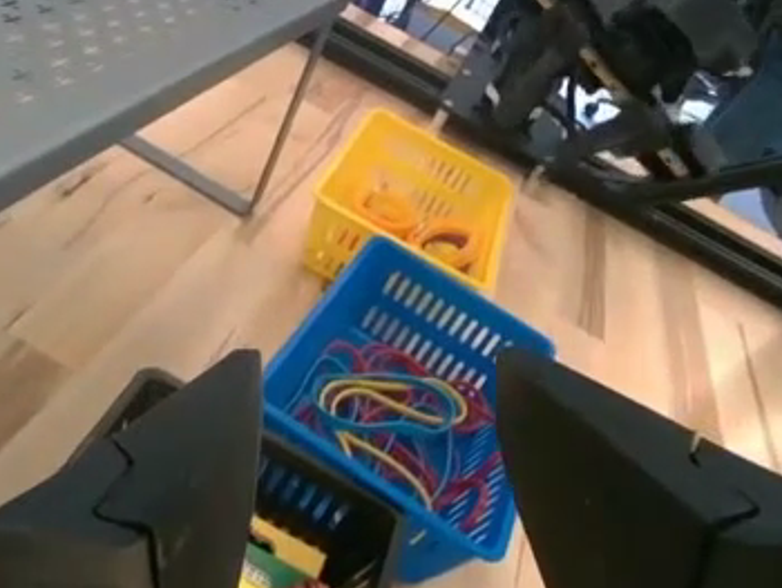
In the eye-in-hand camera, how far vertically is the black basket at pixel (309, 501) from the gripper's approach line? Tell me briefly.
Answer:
Estimate: 12.6 centimetres down.
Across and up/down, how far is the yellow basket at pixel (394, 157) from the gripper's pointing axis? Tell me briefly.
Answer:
Shift 4.1 centimetres right and 5.9 centimetres down.
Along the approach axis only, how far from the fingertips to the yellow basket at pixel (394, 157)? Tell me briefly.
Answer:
About 42.2 centimetres.
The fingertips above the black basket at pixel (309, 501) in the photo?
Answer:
Yes.
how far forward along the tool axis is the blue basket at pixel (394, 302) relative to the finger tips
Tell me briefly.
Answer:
That'd be 27.4 centimetres.
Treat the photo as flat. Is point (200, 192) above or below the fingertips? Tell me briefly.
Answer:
Point (200, 192) appears above the fingertips in the photo.
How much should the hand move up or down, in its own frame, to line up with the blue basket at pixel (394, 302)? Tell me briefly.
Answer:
It's 10.9 centimetres down in the gripper's frame.
